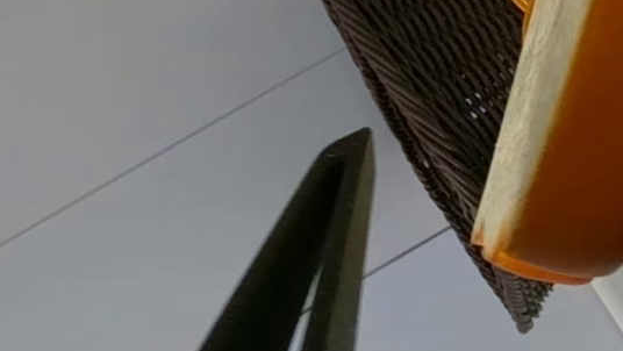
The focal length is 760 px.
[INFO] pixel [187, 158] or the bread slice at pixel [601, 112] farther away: Pixel [187, 158].
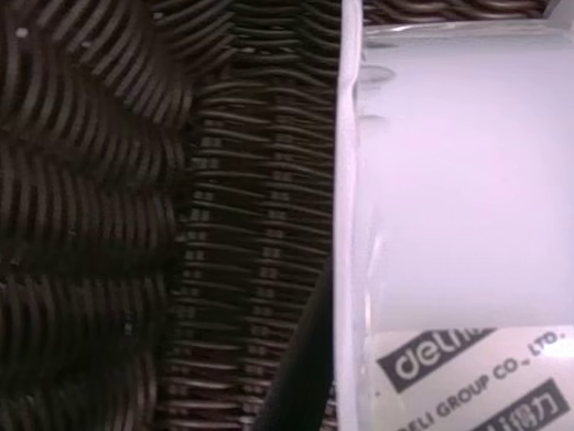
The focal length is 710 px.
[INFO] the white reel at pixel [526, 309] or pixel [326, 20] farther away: Pixel [326, 20].
